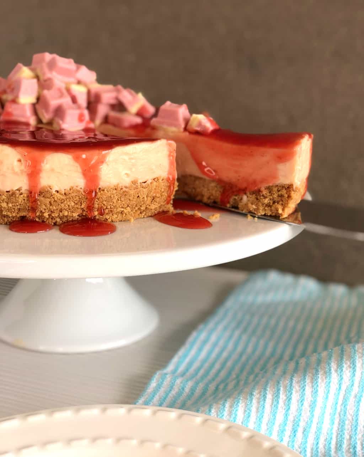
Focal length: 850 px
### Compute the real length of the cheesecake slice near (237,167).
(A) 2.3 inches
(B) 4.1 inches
(B)

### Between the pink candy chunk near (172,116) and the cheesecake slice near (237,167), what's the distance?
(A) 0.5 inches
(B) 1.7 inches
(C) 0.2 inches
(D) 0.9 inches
(B)

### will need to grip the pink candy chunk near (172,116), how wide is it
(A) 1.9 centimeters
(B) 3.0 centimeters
(A)

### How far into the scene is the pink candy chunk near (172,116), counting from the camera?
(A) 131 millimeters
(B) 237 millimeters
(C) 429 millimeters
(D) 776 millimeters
(C)

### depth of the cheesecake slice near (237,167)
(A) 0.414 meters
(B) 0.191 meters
(A)

